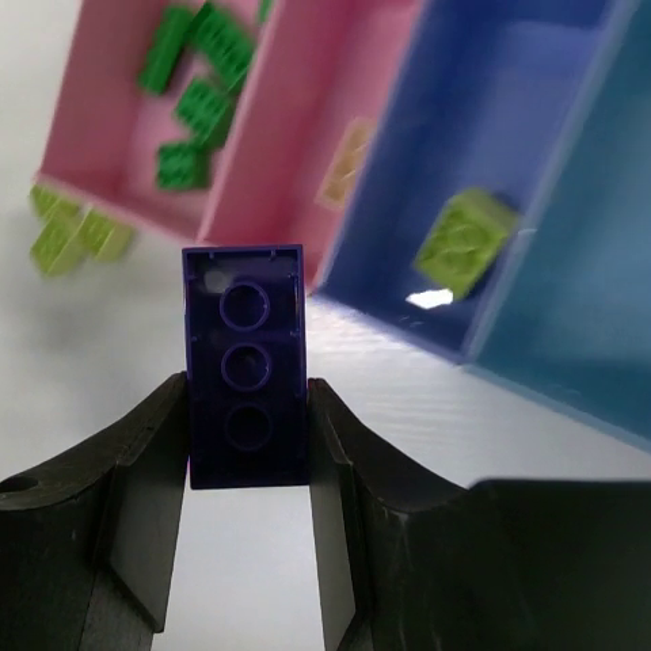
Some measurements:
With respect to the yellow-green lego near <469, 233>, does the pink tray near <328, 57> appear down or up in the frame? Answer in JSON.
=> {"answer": "up"}
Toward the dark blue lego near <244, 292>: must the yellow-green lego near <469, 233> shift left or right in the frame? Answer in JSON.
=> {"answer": "left"}
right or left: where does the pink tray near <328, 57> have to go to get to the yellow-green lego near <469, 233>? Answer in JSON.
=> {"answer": "right"}
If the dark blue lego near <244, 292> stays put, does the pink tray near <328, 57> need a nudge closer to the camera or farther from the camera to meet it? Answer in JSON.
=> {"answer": "closer"}
